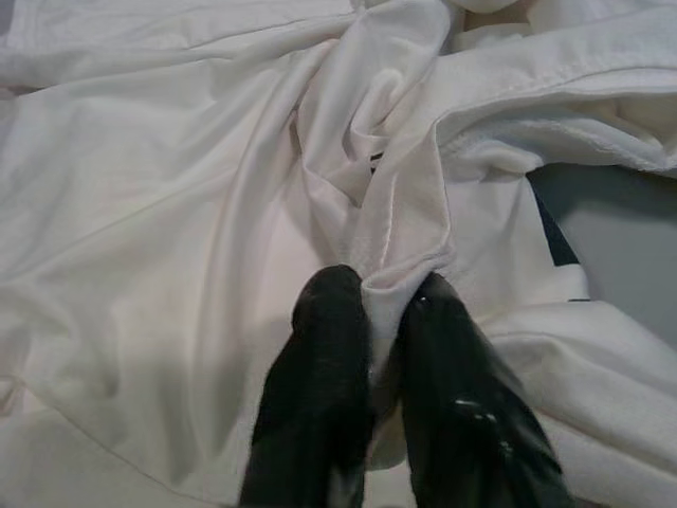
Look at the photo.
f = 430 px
Question: camera to the white shirt at (402,227) distance pls
I need it in millimeters.
Answer: 100

Question: Is the camera more than 100 mm away from the surface at (200,146)? Answer yes or no.
Answer: Yes

Question: Next, the distance between the surface at (168,481) and the white shirt at (402,227). I need it in millimeters.
Answer: 105

Question: Find the real distance, not the image one, between the surface at (112,257) and the surface at (51,243). I need it in millimeters.
Answer: 33

Question: What distance separates the surface at (536,273) from the camera (millimeters)?
Answer: 145

Question: Estimate, in the real 3D scene, the distance from the surface at (536,273) to the surface at (200,146). I need it in millimeters.
Answer: 161

